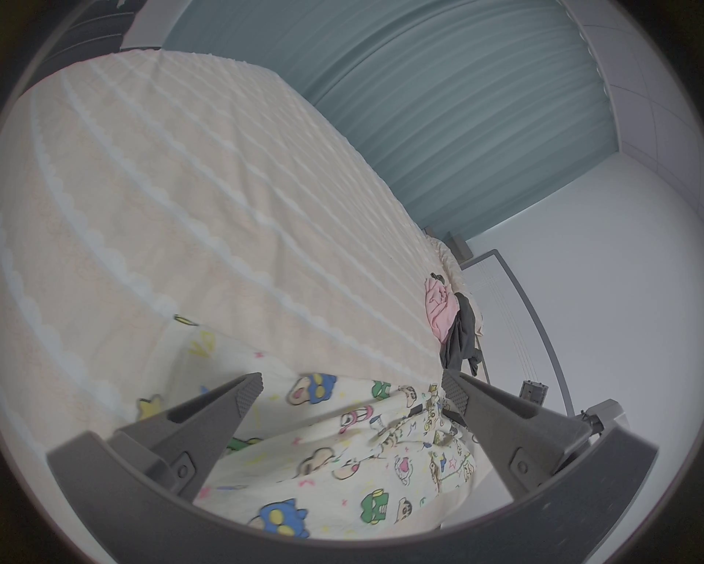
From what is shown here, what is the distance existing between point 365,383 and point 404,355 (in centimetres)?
15.0

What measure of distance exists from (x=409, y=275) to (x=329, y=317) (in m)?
0.409

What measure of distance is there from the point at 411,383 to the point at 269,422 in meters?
0.282

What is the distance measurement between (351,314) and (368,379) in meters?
0.095

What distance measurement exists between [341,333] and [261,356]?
0.411 feet

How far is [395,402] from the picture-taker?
0.239m

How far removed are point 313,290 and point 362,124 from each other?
53.87 inches

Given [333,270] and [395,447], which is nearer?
[395,447]

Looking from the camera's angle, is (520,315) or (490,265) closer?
(520,315)

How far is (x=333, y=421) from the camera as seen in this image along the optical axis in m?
0.143

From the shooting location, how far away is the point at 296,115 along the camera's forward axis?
50.9 centimetres

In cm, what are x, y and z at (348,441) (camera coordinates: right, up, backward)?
(-0.3, -14.3, -14.0)

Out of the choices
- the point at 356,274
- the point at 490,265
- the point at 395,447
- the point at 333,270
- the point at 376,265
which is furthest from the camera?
the point at 490,265

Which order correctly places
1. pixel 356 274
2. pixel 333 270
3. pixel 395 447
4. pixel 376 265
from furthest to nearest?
pixel 376 265 → pixel 356 274 → pixel 333 270 → pixel 395 447

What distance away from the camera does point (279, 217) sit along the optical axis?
0.249 metres

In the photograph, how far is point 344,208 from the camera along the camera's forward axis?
1.418 ft

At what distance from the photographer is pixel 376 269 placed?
1.355ft

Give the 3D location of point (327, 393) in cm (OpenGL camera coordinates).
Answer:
(-2.4, -10.8, -16.7)

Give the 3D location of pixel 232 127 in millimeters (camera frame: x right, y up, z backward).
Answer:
(-210, 270, -242)

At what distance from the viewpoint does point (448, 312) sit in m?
0.554

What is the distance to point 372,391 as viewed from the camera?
0.728 ft

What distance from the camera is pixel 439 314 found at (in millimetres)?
544

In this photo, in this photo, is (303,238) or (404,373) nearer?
(303,238)
